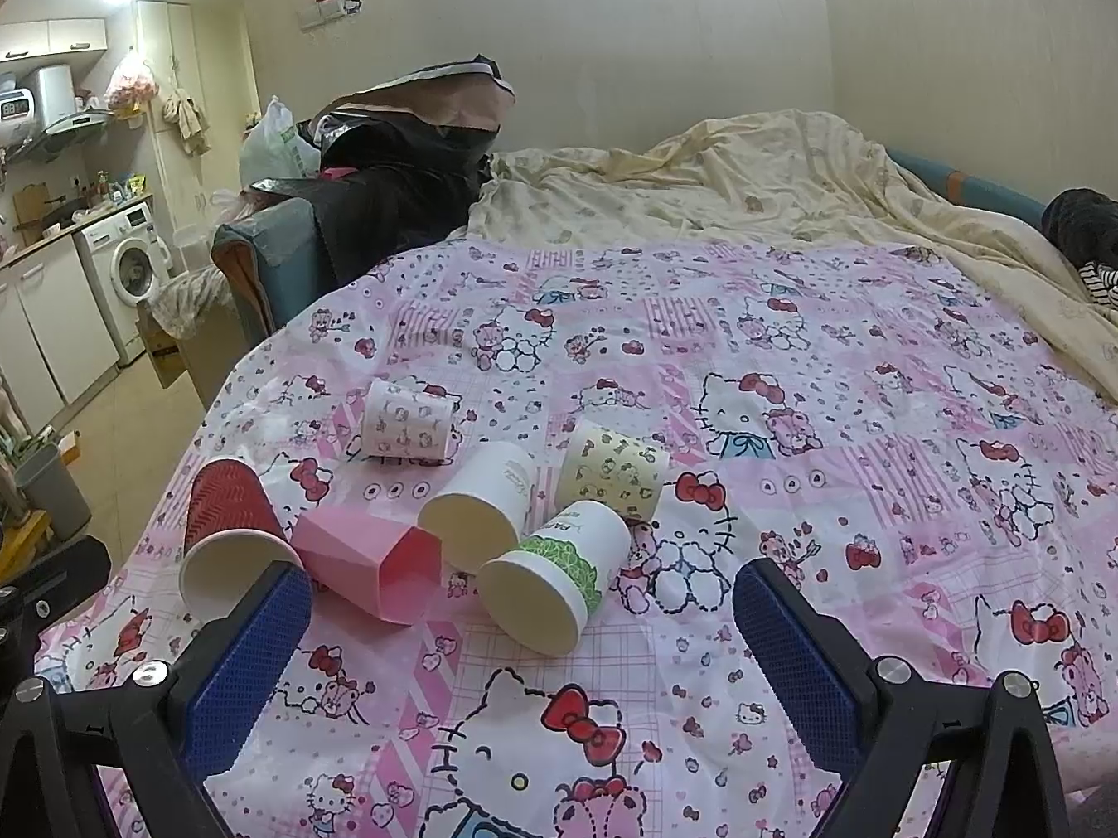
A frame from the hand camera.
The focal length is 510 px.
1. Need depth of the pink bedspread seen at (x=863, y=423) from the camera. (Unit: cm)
40.1
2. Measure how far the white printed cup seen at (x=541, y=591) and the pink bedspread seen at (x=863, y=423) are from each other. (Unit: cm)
35.0
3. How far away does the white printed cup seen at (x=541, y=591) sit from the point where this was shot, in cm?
25.7
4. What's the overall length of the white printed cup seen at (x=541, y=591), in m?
0.097
